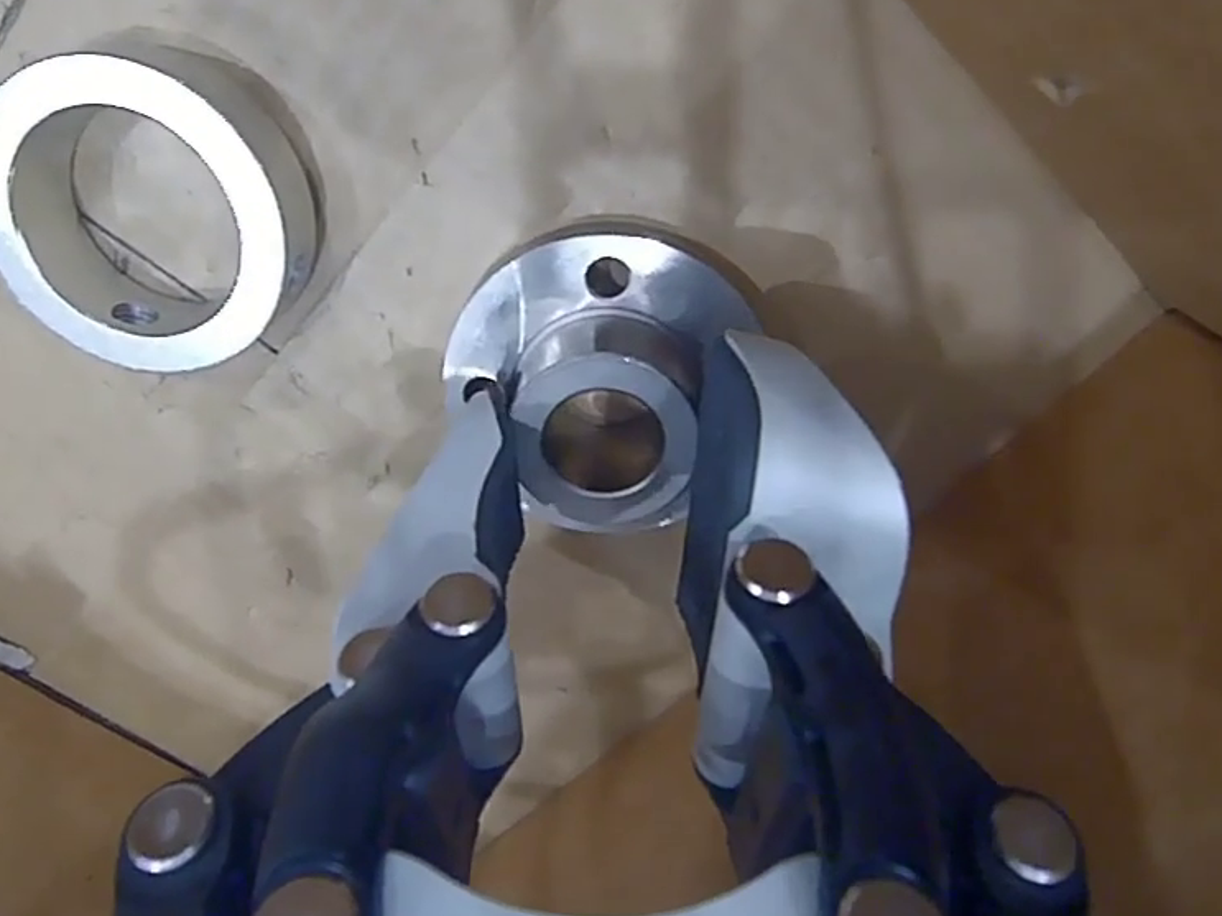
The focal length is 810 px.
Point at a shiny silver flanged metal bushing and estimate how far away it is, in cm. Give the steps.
Position in the image: (22, 145)
Endpoints: (42, 60), (244, 348)
Apparent span = sqrt((244 - 42)**2 + (348 - 60)**2) = 352 px
Physical span ~ 5.4 cm
Distance = focal length * physical span / apparent span = 810 * 5.4 / 352 = 12.4 cm
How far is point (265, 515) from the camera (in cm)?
16.7
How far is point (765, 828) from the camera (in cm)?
7.7
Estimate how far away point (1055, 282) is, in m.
0.146
